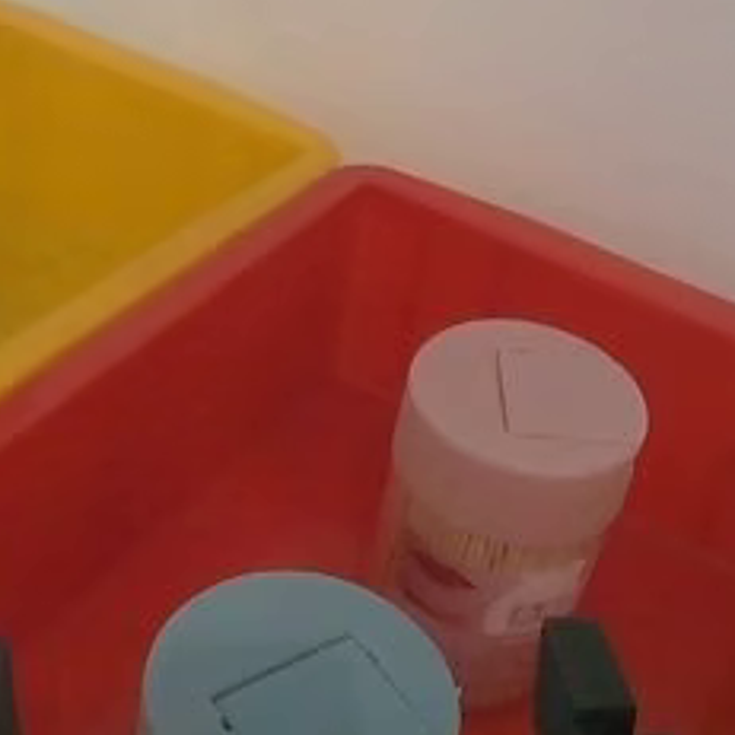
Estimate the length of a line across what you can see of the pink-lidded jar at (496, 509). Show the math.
Physical span ~ 4.6 cm
Edges: (393, 473), (603, 546)
Apparent span = sqrt((603 - 393)**2 + (546 - 473)**2) = 222 px
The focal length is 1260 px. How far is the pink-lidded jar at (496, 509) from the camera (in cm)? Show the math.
Depth = focal length * physical span / apparent span = 1260 * 4.6 / 222 = 26.1 cm
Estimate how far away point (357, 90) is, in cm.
42.0
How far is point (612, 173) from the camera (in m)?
0.382
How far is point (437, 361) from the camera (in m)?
0.260
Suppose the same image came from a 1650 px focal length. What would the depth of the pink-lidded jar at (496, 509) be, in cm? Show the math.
Depth = focal length * physical span / apparent span = 1650 * 4.6 / 222 = 34.2 cm
